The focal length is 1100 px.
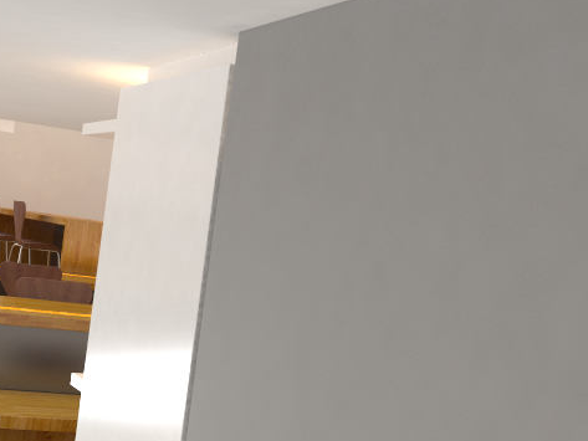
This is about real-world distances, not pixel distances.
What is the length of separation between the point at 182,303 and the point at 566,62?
22.0 inches

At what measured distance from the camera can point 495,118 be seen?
67 centimetres

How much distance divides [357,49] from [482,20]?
152mm

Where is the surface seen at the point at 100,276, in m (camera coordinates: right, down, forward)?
(-0.24, 0.07, 1.34)

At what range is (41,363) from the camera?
4.43m

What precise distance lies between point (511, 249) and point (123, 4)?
0.47 meters

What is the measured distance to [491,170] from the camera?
667 millimetres

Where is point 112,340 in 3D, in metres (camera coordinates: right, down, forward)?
(-0.21, 0.14, 1.27)

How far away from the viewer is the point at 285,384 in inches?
34.1

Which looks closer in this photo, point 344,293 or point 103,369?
point 344,293

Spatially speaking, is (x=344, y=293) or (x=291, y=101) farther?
(x=291, y=101)

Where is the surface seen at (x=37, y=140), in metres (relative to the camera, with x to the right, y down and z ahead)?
(-2.64, -0.82, 11.18)

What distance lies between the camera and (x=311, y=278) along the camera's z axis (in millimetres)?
850

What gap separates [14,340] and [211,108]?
138 inches

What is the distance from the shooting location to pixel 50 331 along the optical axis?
175 inches

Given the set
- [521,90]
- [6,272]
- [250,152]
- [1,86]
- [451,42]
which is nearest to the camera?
[521,90]

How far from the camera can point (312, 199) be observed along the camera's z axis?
86 centimetres

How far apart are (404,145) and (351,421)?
0.19 m

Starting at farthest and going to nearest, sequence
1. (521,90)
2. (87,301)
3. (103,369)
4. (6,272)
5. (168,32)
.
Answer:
1. (6,272)
2. (87,301)
3. (103,369)
4. (168,32)
5. (521,90)

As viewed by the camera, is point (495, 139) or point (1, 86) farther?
point (1, 86)

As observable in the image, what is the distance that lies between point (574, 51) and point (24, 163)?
35.8 ft

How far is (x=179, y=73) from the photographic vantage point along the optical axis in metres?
1.24

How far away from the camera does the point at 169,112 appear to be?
119cm
